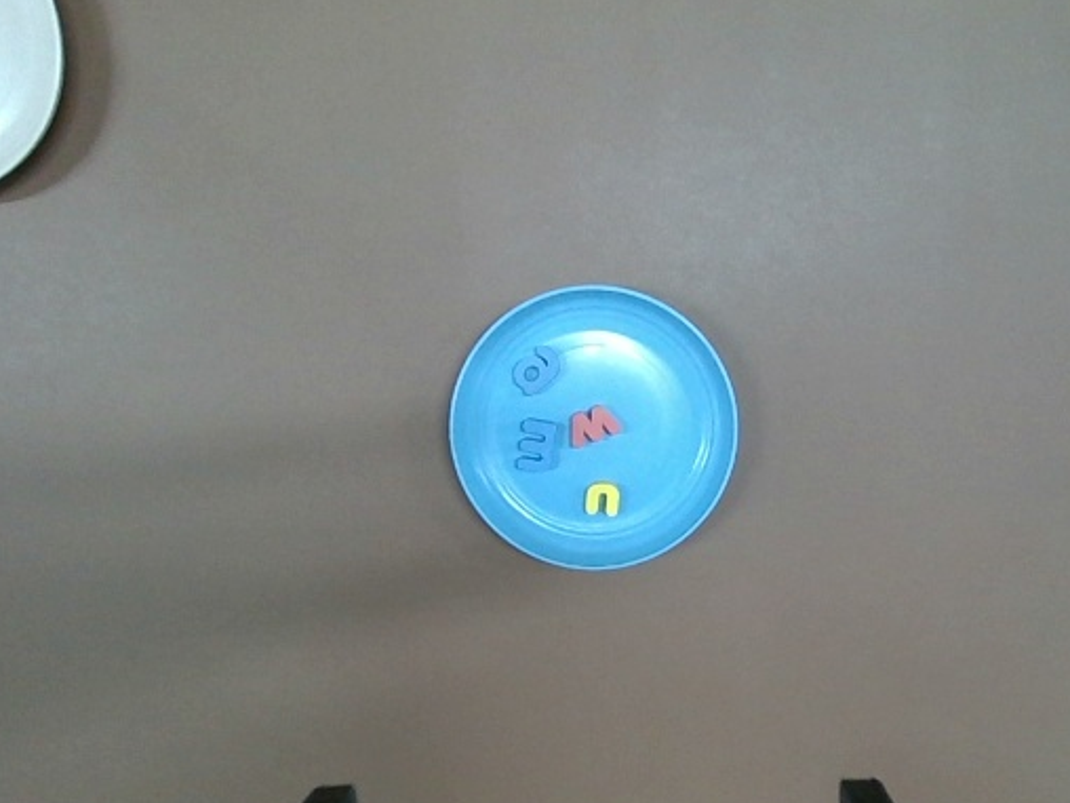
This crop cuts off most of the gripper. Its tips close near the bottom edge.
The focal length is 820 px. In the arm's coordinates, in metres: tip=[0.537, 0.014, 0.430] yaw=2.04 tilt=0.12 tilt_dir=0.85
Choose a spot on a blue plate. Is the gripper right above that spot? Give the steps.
Blue plate: at (592, 409)
Spot straight below the gripper: (606, 445)
Offset right in the picture ≈ -0.009 m
Offset up in the picture ≈ 0.026 m
Picture right, in the arm's axes = (cos(yaw), sin(yaw)) = (cos(2.04), sin(2.04)) = (-0.452, 0.892)
Picture up, in the arm's axes = (-sin(yaw), cos(yaw)) = (-0.892, -0.452)
Move = offset right × picture right + offset up × picture up = -0.009 × (-0.452, 0.892) + 0.026 × (-0.892, -0.452) = (-0.019, -0.020) m
Goal = tip + move = (0.537, 0.014) + (-0.019, -0.020) = (0.518, -0.006) m
Distance to move = √((-0.019)² + (-0.020)²) = 0.028 m
Lined up (within 0.02 m)? 0.028 ≥ 0.02, so no
